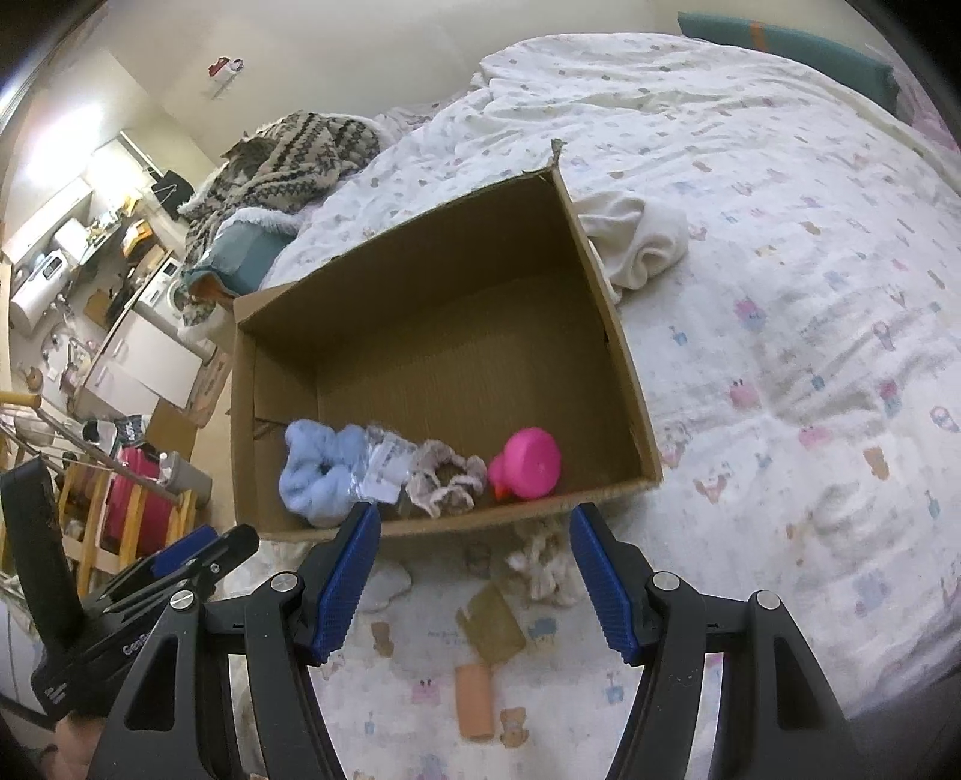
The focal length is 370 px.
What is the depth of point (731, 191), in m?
0.276
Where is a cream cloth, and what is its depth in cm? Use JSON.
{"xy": [636, 239], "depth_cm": 24.9}
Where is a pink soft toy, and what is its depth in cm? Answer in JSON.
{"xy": [529, 464], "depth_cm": 22.4}
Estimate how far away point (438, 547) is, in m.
0.256
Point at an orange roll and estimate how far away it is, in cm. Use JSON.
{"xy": [473, 698], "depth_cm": 18.1}
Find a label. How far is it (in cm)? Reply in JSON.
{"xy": [384, 464], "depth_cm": 27.9}
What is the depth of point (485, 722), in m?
0.167
